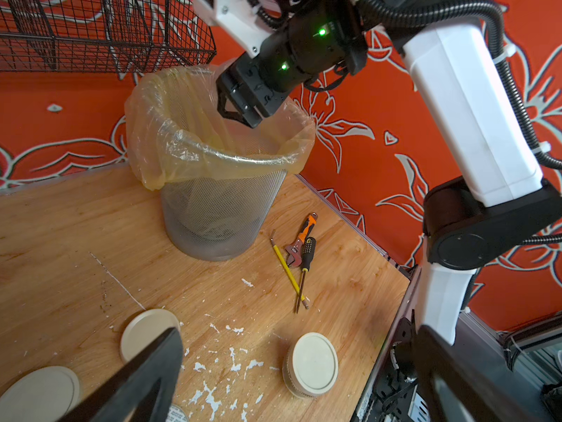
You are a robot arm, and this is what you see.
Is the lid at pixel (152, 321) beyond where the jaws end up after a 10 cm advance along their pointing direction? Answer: yes
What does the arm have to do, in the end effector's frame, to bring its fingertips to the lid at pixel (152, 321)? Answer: 23.5 cm left / 24.7 cm down / 20.2 cm forward
